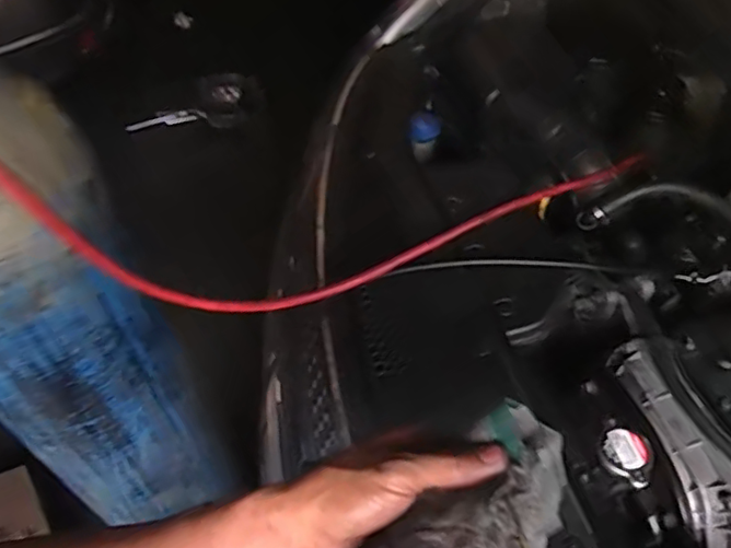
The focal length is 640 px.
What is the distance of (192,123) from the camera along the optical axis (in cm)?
222.0

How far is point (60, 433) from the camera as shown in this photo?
0.66 metres

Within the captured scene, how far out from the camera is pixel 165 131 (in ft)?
7.16

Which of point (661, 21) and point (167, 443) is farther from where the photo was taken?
point (661, 21)

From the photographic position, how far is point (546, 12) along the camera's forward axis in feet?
3.73

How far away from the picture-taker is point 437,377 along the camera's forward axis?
688 mm

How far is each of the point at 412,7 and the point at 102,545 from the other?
36.83 inches

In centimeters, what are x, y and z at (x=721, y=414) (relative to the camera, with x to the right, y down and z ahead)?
(35.7, 14.0, 68.1)

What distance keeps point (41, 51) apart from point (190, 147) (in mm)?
605

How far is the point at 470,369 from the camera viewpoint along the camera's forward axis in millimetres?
677

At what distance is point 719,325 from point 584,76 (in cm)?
46.9

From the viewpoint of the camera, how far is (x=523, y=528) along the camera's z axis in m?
0.39

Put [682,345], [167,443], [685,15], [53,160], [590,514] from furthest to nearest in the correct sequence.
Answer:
[685,15]
[167,443]
[682,345]
[590,514]
[53,160]

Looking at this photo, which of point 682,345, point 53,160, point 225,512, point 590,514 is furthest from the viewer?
point 682,345

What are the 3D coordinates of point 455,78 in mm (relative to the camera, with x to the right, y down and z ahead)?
(161, -352, 1145)

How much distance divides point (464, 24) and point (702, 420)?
72.8 centimetres

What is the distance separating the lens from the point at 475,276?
27.89 inches

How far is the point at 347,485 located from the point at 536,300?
0.36 metres

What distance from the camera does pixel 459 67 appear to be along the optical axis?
3.727 ft

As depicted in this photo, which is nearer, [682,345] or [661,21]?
[682,345]

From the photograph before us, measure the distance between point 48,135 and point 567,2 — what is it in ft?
3.12

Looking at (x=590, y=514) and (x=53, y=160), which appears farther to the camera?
(x=590, y=514)

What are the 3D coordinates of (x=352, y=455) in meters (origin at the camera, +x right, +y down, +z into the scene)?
(-0.009, 0.115, 0.412)
